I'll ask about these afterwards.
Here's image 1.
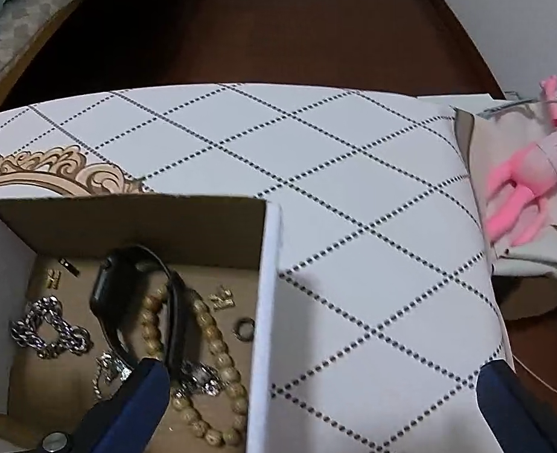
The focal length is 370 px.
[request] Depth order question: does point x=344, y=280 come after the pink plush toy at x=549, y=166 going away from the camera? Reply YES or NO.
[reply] NO
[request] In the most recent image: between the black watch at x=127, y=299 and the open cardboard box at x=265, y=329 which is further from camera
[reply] the black watch
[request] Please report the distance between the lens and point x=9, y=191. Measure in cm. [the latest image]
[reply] about 25.3 cm
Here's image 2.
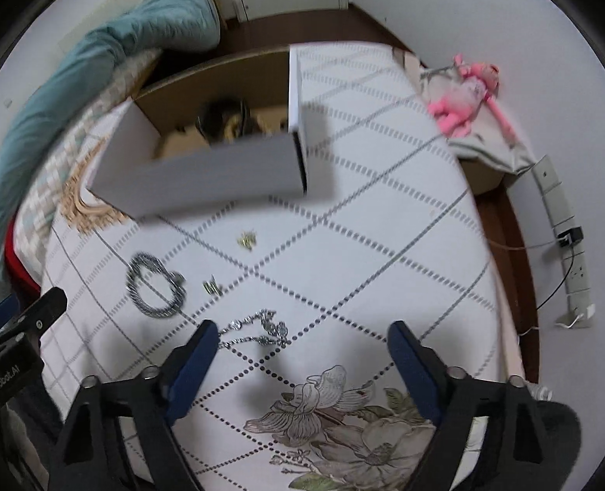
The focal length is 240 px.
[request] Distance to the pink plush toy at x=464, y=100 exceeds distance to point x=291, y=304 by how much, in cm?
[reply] about 29.4 cm
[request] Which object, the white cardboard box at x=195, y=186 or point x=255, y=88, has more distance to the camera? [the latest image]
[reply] point x=255, y=88
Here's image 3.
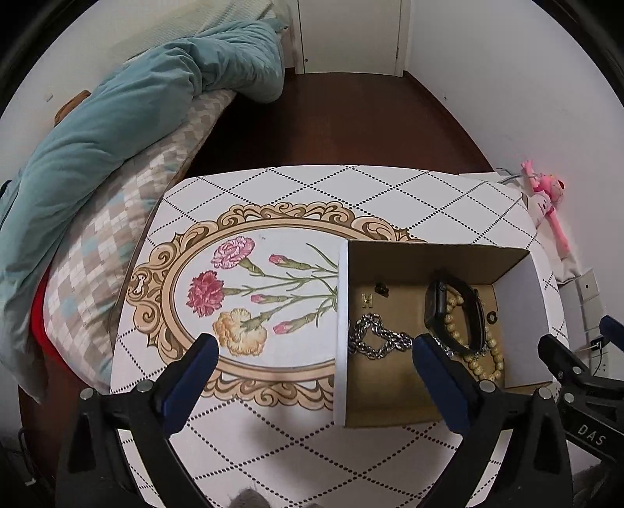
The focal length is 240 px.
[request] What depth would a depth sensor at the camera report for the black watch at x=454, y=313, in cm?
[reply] about 19.4 cm
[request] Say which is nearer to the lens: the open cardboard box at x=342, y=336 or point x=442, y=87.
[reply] the open cardboard box at x=342, y=336
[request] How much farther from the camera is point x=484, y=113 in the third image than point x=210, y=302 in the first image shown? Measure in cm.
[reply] 53.4 cm
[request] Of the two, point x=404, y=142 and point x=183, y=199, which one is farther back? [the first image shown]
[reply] point x=404, y=142
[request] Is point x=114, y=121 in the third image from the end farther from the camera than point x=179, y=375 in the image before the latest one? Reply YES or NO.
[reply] YES
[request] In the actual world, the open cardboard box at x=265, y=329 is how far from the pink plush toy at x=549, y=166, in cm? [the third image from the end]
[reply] about 62.0 cm
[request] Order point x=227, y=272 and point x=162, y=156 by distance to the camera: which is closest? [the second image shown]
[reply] point x=227, y=272
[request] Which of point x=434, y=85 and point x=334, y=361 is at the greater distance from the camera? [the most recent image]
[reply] point x=434, y=85
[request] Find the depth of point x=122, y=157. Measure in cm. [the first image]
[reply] about 26.3 cm
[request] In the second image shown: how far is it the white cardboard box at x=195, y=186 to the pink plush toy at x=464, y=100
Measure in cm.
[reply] about 70.0 cm
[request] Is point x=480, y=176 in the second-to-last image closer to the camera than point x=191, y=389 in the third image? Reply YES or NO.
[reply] NO
